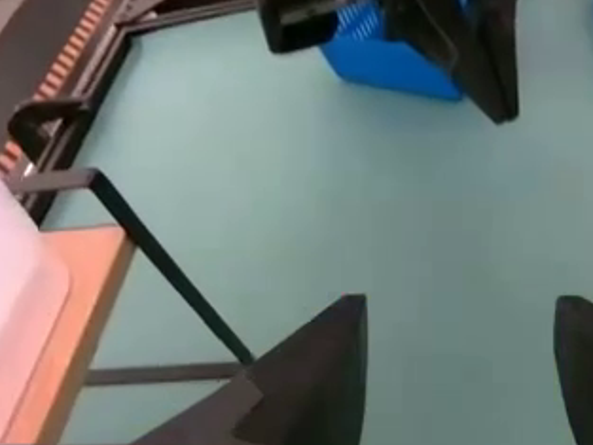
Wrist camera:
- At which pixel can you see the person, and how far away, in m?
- I can't spot any person.
